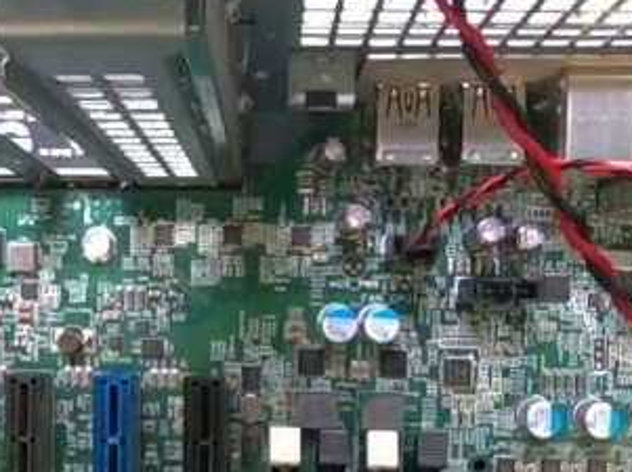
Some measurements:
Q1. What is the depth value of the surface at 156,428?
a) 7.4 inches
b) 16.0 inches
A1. a

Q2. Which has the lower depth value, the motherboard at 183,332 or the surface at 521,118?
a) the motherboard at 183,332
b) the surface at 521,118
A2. b

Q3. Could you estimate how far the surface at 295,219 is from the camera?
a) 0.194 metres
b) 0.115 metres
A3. a

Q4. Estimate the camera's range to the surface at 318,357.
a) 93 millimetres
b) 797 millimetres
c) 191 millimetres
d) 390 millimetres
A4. c

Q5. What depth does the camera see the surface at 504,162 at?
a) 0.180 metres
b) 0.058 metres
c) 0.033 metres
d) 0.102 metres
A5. a

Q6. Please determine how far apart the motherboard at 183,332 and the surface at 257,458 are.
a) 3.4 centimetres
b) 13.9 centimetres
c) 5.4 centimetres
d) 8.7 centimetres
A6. a

